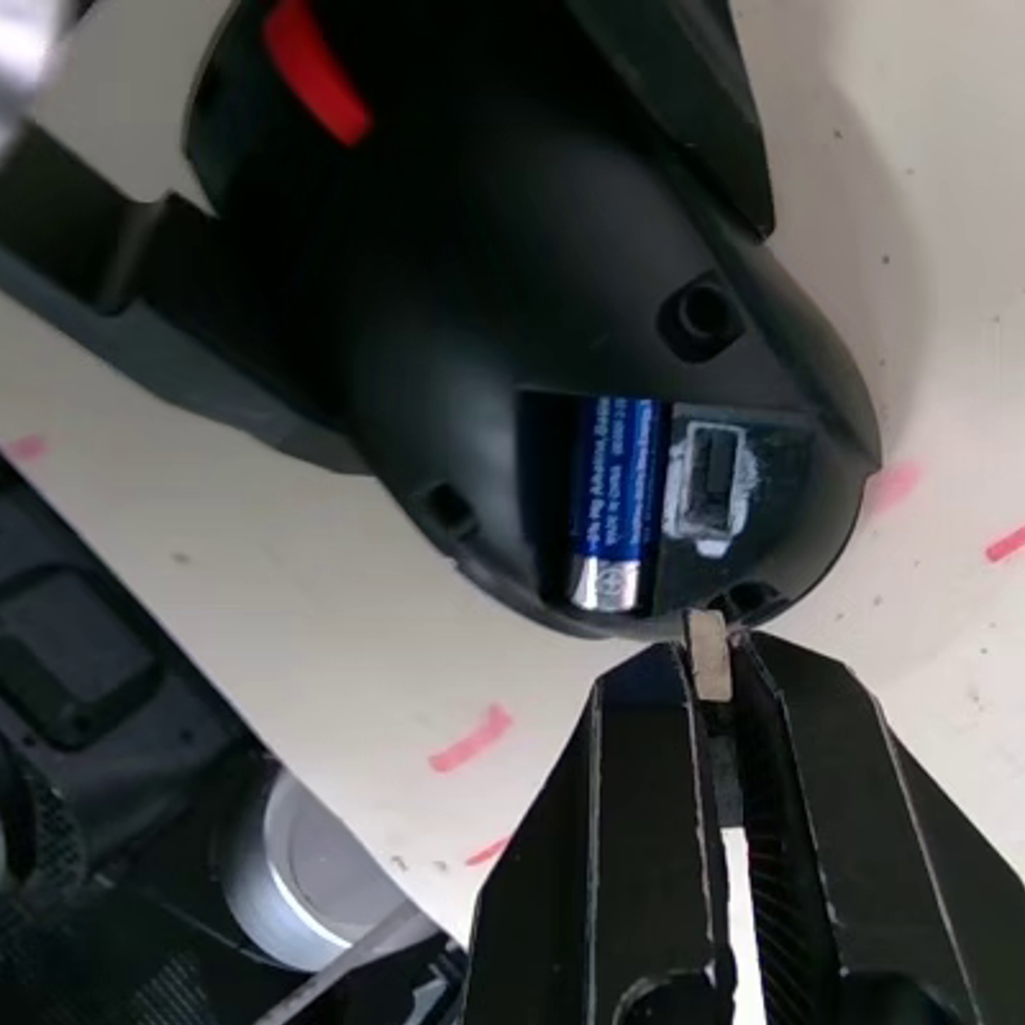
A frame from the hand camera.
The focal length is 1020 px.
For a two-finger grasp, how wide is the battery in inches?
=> 0.5 inches.
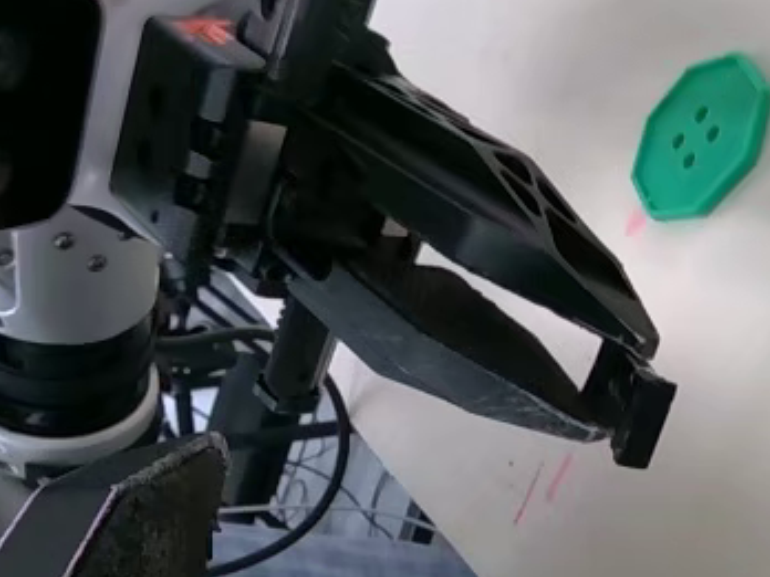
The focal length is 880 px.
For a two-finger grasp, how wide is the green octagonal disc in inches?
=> 1.8 inches.
